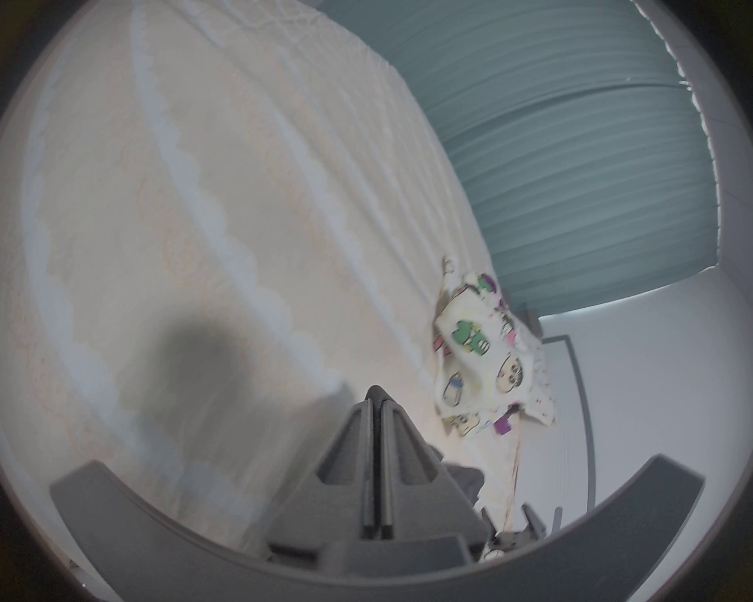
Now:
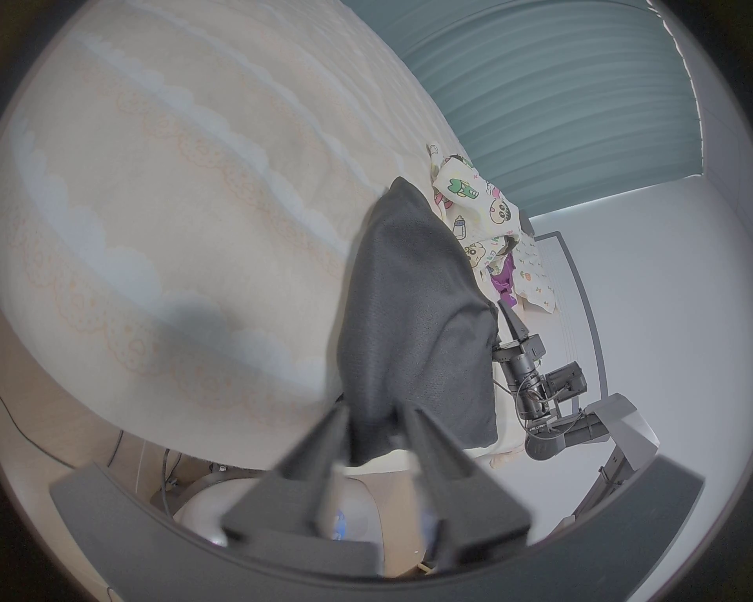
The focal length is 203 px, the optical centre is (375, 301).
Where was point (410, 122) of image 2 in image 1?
[430, 227]
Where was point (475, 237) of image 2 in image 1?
[470, 408]
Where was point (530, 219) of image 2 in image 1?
[540, 318]
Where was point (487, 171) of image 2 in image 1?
[505, 266]
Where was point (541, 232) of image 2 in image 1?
[550, 334]
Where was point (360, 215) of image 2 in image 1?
[275, 447]
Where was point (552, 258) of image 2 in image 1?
[557, 364]
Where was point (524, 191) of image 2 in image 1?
[539, 290]
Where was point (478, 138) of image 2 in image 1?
[502, 233]
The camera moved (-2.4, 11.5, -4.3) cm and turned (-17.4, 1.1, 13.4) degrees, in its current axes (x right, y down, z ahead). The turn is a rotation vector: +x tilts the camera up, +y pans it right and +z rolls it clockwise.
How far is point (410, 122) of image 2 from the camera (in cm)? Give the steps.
Same point in image 1: (430, 227)
Lens distortion: too large to triangulate
Depth: about 29.6 cm
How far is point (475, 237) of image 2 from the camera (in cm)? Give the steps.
Same point in image 1: (470, 408)
Lens distortion: too large to triangulate
Depth: about 25.8 cm
